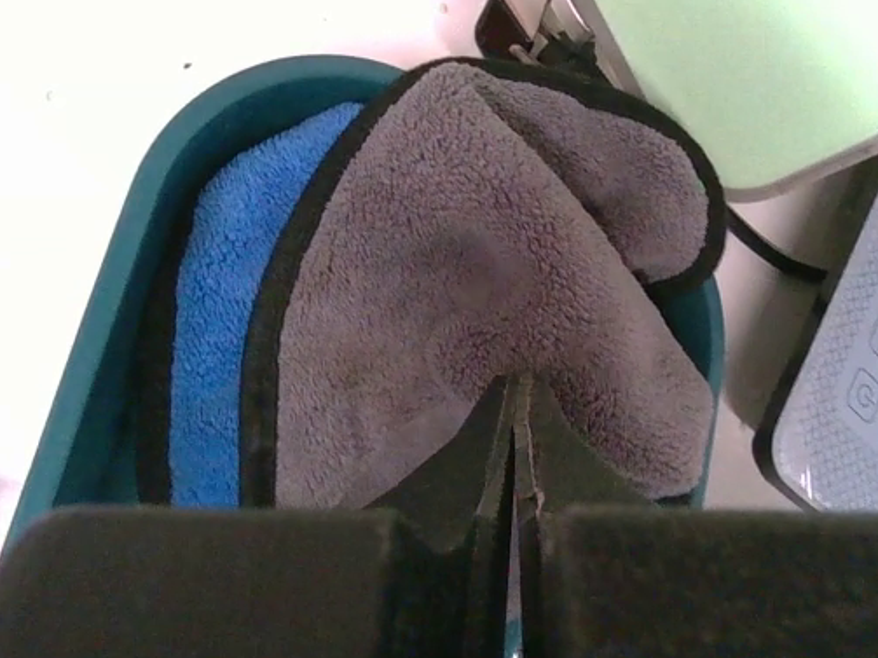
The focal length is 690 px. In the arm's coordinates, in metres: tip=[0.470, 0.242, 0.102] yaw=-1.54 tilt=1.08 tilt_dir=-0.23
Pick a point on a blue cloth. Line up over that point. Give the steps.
Blue cloth: at (246, 203)
Where the gripper would land: (447, 396)
Offset right in the image ≈ -0.051 m
Offset up in the image ≈ 0.045 m
Image right, in the arm's axes = (cos(yaw), sin(yaw)) = (cos(-1.54), sin(-1.54)) = (0.031, -1.000)
Image up, in the arm's axes = (-sin(yaw), cos(yaw)) = (1.000, 0.031)
Move = offset right × image right + offset up × image up = -0.051 × (0.031, -1.000) + 0.045 × (1.000, 0.031) = (0.043, 0.052) m
Target = tip + move = (0.470, 0.242) + (0.043, 0.052) = (0.513, 0.294) m
Distance to move = √(0.043² + 0.052²) = 0.067 m
Lined up before moving (within 0.02 m)? 0.067 ≥ 0.02, so no
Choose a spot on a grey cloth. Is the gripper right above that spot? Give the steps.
Grey cloth: at (500, 219)
Where the gripper would land: (447, 396)
Offset right in the image ≈ 0.000 m
Offset up in the image ≈ 0.039 m
Image right, in the arm's axes = (cos(yaw), sin(yaw)) = (cos(-1.54), sin(-1.54)) = (0.031, -1.000)
Image up, in the arm's axes = (-sin(yaw), cos(yaw)) = (1.000, 0.031)
Move = offset right × image right + offset up × image up = 0.000 × (0.031, -1.000) + 0.039 × (1.000, 0.031) = (0.039, 0.001) m
Target = tip + move = (0.470, 0.242) + (0.039, 0.001) = (0.509, 0.243) m
Distance to move = √(0.039² + 0.001²) = 0.039 m
Lined up (within 0.02 m)? 0.039 ≥ 0.02, so no
